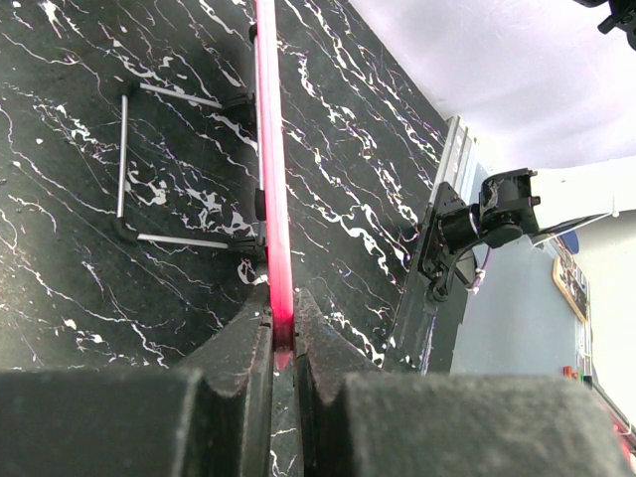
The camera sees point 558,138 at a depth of 831mm.
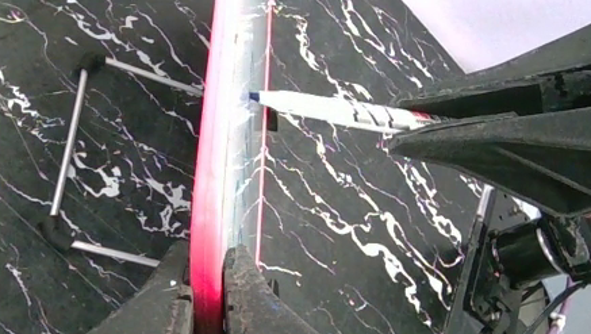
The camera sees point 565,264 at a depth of 611mm.
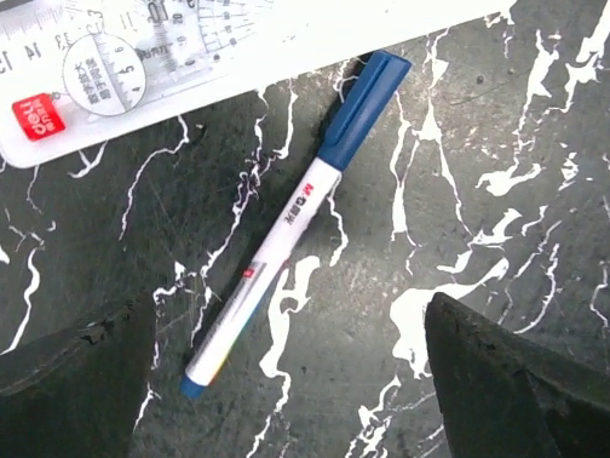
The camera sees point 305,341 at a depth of 201mm.
